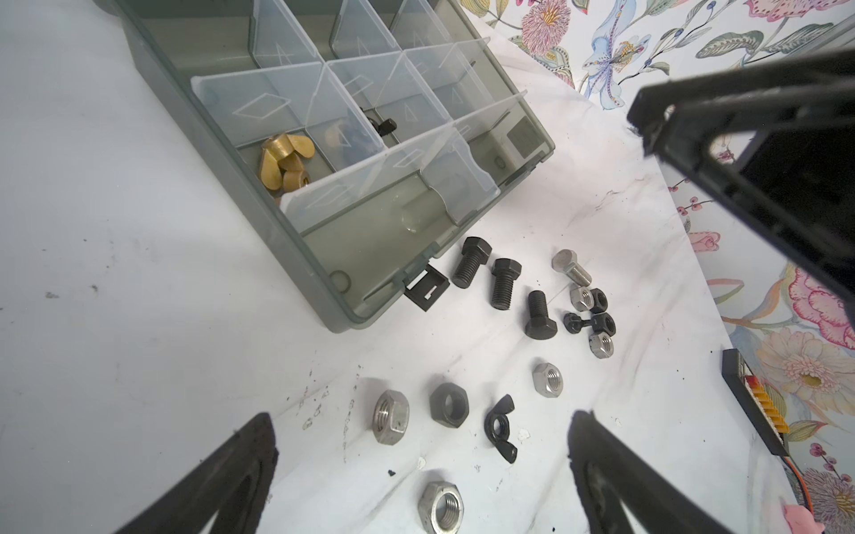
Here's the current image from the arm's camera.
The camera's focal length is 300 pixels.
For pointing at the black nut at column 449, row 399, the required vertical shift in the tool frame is down.
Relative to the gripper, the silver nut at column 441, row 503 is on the right.
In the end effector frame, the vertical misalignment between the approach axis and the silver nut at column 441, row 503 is 0.114 metres down.
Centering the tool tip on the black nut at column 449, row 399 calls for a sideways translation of 0.019 metres to the right.
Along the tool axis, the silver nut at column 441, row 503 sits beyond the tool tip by 0.037 metres.
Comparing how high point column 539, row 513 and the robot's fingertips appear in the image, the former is lower.
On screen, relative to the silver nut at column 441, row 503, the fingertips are higher.
